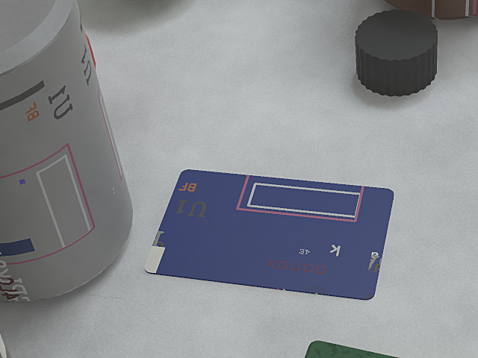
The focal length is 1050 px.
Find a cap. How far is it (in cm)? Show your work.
Location: (396, 52)
Edge pixels: (355, 53), (436, 53)
Size in the image = 436 - 355 = 81 px
Actual size ≈ 3.3 cm
Depth = focal length × actual size / size in the image = 1050 × 3.3 / 81 = 42.8 cm
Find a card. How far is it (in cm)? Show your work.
Location: (273, 233)
Edge pixels: (163, 218), (384, 245)
Size in the image = √((384 - 163)² + (245 - 218)²) = 223 px
Actual size ≈ 8.6 cm
Depth = focal length × actual size / size in the image = 1050 × 8.6 / 223 = 40.5 cm
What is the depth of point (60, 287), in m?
0.38
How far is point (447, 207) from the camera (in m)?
0.40
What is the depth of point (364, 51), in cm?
43.4
